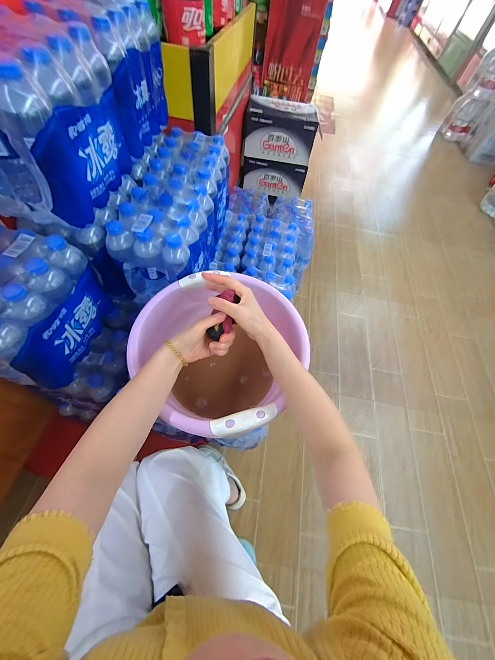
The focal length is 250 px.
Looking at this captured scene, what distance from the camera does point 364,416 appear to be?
1.084 m

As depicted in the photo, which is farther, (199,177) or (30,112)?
(199,177)

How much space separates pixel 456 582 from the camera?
2.786ft

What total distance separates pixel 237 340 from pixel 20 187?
0.497m

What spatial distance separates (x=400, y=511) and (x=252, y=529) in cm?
55.4

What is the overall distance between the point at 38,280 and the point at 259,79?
2.439 meters

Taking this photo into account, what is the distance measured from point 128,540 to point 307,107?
5.748ft

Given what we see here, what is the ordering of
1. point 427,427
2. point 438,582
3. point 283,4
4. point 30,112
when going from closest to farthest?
point 30,112 → point 438,582 → point 427,427 → point 283,4

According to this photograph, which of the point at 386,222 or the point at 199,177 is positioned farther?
the point at 386,222

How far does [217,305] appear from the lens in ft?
1.330

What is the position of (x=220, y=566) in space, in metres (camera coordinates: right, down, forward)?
(-0.048, 0.415, 0.448)

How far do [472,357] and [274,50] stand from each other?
2.539 m

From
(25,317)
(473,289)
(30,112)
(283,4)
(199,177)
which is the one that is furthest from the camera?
(283,4)

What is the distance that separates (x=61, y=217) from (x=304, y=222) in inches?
35.22

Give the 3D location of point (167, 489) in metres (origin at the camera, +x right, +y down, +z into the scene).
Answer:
(-0.157, 0.311, 0.498)

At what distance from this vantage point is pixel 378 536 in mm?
254

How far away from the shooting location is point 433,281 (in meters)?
1.515

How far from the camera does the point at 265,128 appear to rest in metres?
1.222

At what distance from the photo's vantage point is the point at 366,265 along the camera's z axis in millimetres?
1537

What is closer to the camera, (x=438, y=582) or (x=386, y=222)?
(x=438, y=582)

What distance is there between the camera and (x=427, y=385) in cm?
120.0

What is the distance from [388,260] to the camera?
1.568 m

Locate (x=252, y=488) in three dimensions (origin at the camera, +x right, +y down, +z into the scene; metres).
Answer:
(0.017, 0.571, 0.918)
